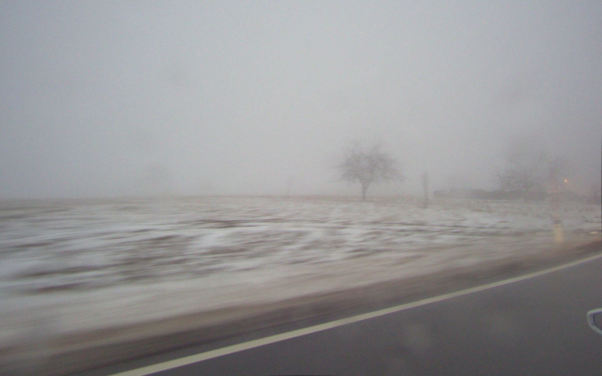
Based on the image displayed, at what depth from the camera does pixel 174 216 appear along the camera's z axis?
14.1 metres

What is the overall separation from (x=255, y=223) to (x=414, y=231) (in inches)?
245

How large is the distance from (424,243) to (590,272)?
11.4 ft

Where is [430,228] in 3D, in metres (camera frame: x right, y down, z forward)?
(5.04, 1.45, 12.23)

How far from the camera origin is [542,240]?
9178 mm

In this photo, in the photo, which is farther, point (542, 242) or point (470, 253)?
point (542, 242)

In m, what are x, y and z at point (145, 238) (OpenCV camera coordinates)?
(-4.18, 1.23, 8.20)

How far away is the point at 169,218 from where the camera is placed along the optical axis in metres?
13.5

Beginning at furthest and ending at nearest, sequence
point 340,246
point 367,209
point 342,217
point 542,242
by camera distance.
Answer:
point 367,209
point 342,217
point 542,242
point 340,246

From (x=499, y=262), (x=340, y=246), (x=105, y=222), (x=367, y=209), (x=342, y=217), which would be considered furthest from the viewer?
(x=367, y=209)

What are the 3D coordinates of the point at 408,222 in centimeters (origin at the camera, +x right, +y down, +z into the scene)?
(470, 141, 1381)

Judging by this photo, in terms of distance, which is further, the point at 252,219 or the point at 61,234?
the point at 252,219

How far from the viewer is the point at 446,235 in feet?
34.8

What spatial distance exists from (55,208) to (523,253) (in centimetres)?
2093

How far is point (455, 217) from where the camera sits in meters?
16.3

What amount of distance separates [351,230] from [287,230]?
2252 mm

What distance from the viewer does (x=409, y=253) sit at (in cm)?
725

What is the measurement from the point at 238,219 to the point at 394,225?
6695mm

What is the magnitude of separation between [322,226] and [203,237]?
14.9 feet

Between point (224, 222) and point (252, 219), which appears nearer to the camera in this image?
point (224, 222)

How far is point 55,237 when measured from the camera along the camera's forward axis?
8.24 m

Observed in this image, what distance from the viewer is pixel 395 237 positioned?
31.6 ft

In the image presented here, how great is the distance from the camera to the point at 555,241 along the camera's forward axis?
8941 mm
